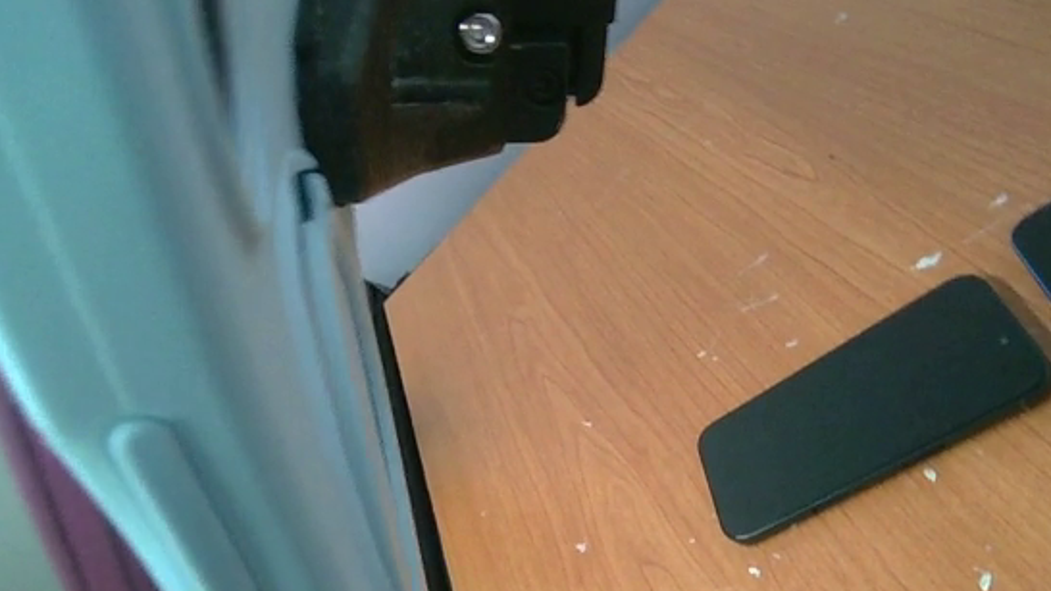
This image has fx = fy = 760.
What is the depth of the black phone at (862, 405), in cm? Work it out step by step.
True size ≈ 14.4 cm
Edges: (710, 482), (1020, 327)
Size in pixels = √((1020 − 710)² + (482 − 327)²) = 347 px
Depth = focal length × true size / size in pixels = 760 × 14.4 / 347 = 31.5 cm
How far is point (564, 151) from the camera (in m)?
0.652
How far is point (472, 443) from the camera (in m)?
0.544
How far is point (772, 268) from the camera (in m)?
0.417
